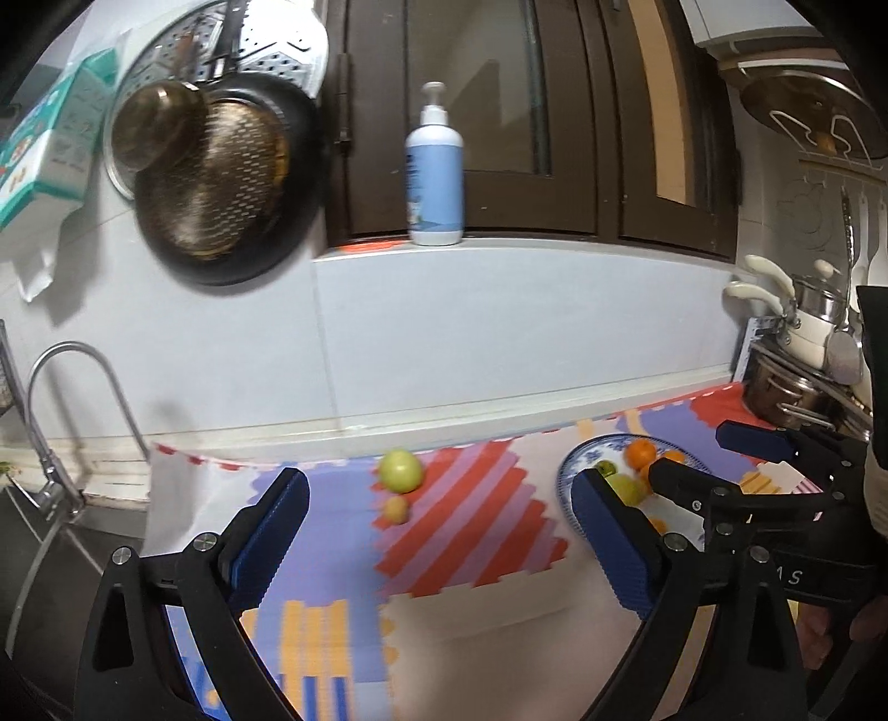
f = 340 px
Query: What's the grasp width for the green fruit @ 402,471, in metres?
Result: The green fruit @ 402,471 is approximately 0.048 metres in width.
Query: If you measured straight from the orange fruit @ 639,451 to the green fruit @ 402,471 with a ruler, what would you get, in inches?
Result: Straight-line distance, the orange fruit @ 639,451 to the green fruit @ 402,471: 11.0 inches.
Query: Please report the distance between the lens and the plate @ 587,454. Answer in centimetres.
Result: The depth of the plate @ 587,454 is 38.4 centimetres.
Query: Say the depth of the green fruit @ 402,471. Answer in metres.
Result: The distance between the lens and the green fruit @ 402,471 is 0.346 metres.
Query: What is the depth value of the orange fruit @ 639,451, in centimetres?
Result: The orange fruit @ 639,451 sits 35.2 centimetres from the camera.
